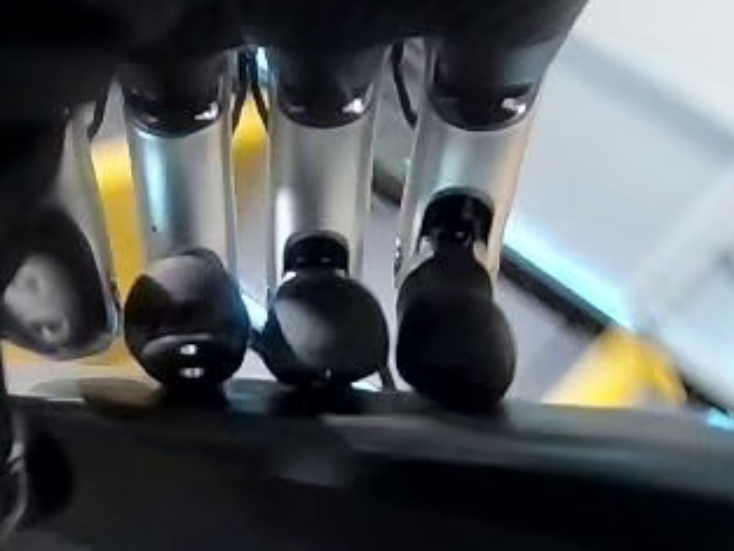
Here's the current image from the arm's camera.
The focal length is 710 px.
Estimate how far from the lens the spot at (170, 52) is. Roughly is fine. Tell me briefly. 8 cm from the camera.
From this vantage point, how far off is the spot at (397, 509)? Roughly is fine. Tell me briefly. Roughly 9 cm from the viewpoint.
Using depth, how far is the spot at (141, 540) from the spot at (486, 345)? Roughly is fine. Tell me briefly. About 5 cm, straight-line.
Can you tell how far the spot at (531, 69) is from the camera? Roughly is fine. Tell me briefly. 8 cm, roughly.
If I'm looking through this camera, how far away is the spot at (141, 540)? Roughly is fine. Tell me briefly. 9 cm or so.
